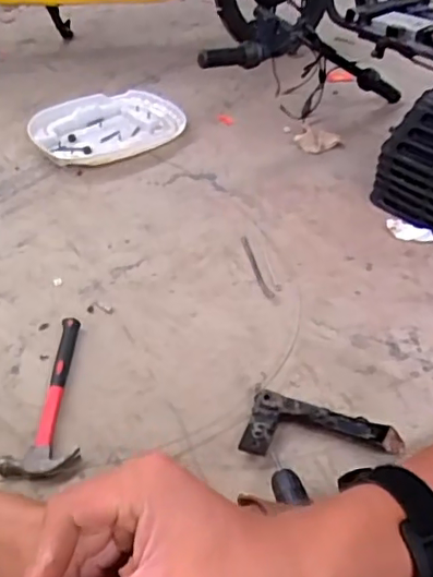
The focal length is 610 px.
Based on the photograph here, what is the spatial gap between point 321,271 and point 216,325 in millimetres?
233

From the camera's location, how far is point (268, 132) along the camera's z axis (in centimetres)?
143.4

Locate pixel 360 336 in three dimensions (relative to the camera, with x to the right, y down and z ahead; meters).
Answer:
(0.218, 0.074, 0.983)

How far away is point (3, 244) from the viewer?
1.086m

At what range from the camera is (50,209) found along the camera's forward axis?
1185 mm

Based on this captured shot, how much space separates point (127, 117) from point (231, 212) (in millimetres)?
425

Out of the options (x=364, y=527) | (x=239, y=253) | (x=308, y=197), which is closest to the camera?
(x=364, y=527)

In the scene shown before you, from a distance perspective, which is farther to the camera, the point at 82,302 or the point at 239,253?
the point at 239,253

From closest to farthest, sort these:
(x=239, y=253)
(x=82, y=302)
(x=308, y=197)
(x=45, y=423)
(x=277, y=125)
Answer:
(x=45, y=423) < (x=82, y=302) < (x=239, y=253) < (x=308, y=197) < (x=277, y=125)

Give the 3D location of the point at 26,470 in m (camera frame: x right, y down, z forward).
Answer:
(-0.241, 0.231, 0.748)

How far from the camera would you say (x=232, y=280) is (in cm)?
106.6

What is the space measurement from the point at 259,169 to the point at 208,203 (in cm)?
16.2

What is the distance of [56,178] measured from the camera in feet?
4.127

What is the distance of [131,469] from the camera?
0.839ft

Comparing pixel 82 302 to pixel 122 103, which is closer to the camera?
pixel 82 302

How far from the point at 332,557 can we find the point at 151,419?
1.926 ft

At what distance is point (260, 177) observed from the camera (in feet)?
4.278

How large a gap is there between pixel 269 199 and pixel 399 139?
26.0 centimetres

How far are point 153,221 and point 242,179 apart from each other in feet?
0.818

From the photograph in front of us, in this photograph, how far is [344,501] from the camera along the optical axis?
30.8 cm

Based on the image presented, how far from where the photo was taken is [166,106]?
1481 millimetres

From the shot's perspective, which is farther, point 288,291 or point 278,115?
point 278,115

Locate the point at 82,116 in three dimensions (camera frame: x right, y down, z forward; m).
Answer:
(-0.316, -0.404, 1.392)
